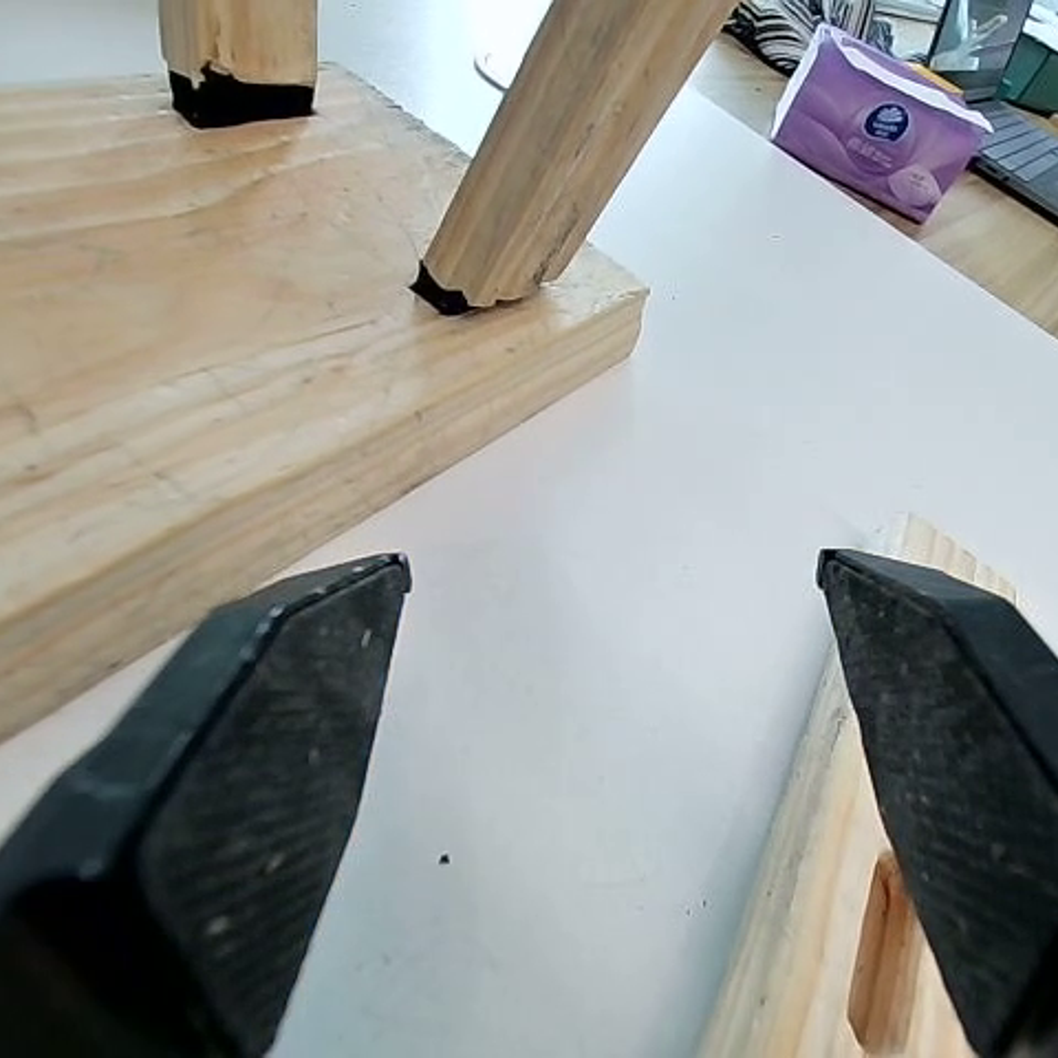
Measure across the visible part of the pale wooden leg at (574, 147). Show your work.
Physical span: about 3.1 cm
Endpoints: (503, 102), (622, 178)
Span in the image = sqrt((622 - 503)^2 + (178 - 102)^2) = 141 px
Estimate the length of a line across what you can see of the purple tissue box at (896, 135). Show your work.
Physical span: about 12.4 cm
Endpoints: (790, 82), (961, 168)
Span in the image = sqrt((961 - 790)^2 + (168 - 82)^2) = 191 px
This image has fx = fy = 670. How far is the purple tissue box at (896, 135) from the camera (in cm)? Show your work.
Depth = focal length * physical span / span in the image = 670 * 12.4 / 191 = 43.5 cm
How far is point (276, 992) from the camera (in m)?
0.068
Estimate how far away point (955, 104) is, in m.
0.437
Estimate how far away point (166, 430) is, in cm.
11.7
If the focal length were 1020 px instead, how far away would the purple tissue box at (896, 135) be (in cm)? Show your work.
Depth = focal length * physical span / span in the image = 1020 * 12.4 / 191 = 66.2 cm
